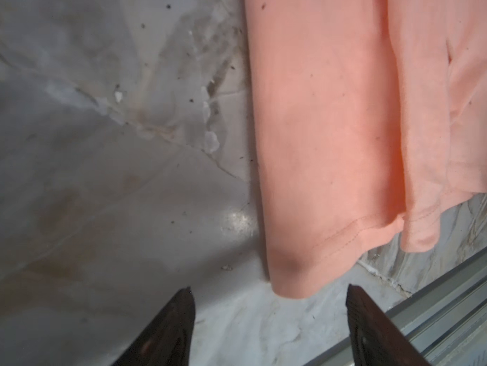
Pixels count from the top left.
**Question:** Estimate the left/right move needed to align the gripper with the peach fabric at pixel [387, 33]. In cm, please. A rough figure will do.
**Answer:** 6 centimeters to the right, roughly.

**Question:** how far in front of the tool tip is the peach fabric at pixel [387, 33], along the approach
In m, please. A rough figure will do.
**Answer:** Around 0.07 meters to go.

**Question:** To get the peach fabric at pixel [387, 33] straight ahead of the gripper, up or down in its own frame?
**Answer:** Shift up.

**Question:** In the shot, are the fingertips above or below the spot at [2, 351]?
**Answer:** In the shot, the fingertips are above the spot at [2, 351].

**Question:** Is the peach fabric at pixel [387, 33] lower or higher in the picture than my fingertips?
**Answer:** In the picture, the peach fabric at pixel [387, 33] appears higher than the fingertips.

